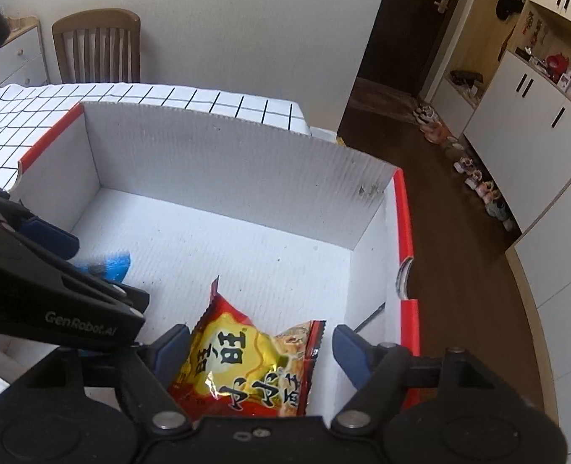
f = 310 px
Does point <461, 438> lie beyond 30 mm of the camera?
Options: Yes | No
Yes

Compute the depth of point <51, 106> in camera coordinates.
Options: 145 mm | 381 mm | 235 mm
381 mm

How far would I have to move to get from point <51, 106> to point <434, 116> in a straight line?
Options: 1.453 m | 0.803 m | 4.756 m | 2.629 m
2.629 m

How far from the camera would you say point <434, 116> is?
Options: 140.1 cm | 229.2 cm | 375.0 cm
229.2 cm

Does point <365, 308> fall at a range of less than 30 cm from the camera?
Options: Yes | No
Yes

